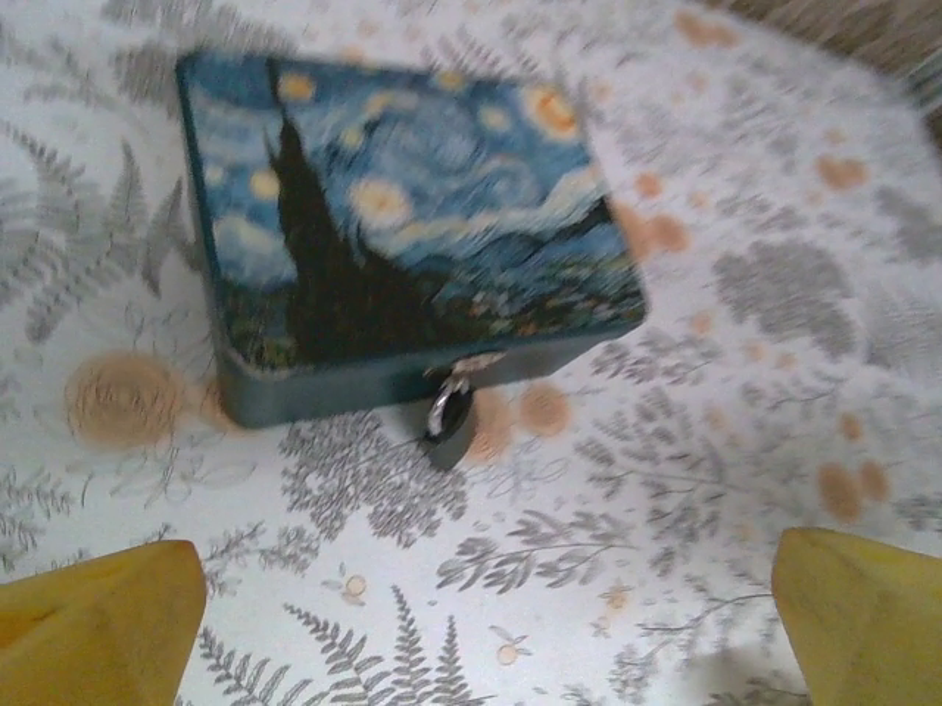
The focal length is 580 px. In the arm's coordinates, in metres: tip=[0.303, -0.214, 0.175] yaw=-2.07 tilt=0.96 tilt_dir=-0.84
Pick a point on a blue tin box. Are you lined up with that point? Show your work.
Blue tin box: pixel (398, 221)
Where the gripper would land if lowered straight down: (311, 596)
Error right in the image: about 0.004 m
Error up in the image: about 0.125 m
Image right, in the arm's axes = (cos(yaw), sin(yaw)) = (cos(-2.07), sin(-2.07)) = (-0.479, -0.878)
Image up, in the arm's axes = (-sin(yaw), cos(yaw)) = (0.878, -0.479)
Move = error right * image right + error up * image up = 0.004 * (-0.479, -0.878) + 0.125 * (0.878, -0.479) = (0.108, -0.063) m
Goal = tip + move = (0.303, -0.214) + (0.108, -0.063) = (0.411, -0.277) m
Length of the move = sqrt(0.108^2 + (-0.063)^2) = 0.125 m
Lined up (within 0.02 m)? 0.125 >= 0.02, so no
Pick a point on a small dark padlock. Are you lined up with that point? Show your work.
Small dark padlock: pixel (449, 419)
Where the gripper would land if lowered straight down: (311, 596)
Error right in the image: about 0.045 m
Error up in the image: about 0.069 m
Image right, in the arm's axes = (cos(yaw), sin(yaw)) = (cos(-2.07), sin(-2.07)) = (-0.479, -0.878)
Image up, in the arm's axes = (-sin(yaw), cos(yaw)) = (0.878, -0.479)
Move = error right * image right + error up * image up = 0.045 * (-0.479, -0.878) + 0.069 * (0.878, -0.479) = (0.039, -0.073) m
Goal = tip + move = (0.303, -0.214) + (0.039, -0.073) = (0.342, -0.287) m
Length of the move = sqrt(0.039^2 + (-0.073)^2) = 0.083 m
Lined up (within 0.02 m)? 0.083 >= 0.02, so no
